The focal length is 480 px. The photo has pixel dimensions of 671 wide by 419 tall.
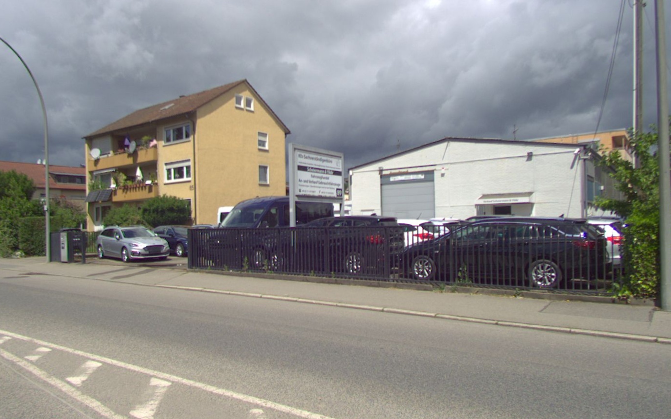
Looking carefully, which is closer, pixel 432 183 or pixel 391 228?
pixel 391 228

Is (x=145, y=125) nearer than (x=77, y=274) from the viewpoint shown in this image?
No

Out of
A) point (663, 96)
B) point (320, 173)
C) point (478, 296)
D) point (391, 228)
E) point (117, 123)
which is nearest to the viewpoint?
point (663, 96)

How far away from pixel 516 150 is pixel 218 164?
19.6 meters

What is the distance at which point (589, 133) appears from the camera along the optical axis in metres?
51.9

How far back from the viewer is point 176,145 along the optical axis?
112 feet

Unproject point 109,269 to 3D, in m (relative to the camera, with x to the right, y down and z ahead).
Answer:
(-8.56, 2.19, 17.56)

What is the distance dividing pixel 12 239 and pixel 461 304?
23442 mm

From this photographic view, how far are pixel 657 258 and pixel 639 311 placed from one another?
103cm

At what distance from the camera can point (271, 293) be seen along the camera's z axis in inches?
426

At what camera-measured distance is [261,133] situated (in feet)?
127

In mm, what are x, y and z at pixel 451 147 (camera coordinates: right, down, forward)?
(7400, -3870, 32221)

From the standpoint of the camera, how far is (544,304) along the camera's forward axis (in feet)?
29.8

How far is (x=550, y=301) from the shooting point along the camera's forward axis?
364 inches

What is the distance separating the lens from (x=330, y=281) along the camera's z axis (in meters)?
12.1

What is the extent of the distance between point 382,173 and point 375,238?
23.1m

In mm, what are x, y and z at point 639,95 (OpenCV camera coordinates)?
(5884, -2161, 10137)

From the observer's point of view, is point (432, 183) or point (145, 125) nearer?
point (432, 183)

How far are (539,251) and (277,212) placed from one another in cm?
940

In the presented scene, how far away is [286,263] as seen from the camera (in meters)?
13.2

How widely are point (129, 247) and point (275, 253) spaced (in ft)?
28.9

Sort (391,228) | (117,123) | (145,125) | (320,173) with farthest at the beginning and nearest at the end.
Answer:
(117,123) > (145,125) > (320,173) > (391,228)

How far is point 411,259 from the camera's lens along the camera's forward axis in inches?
455
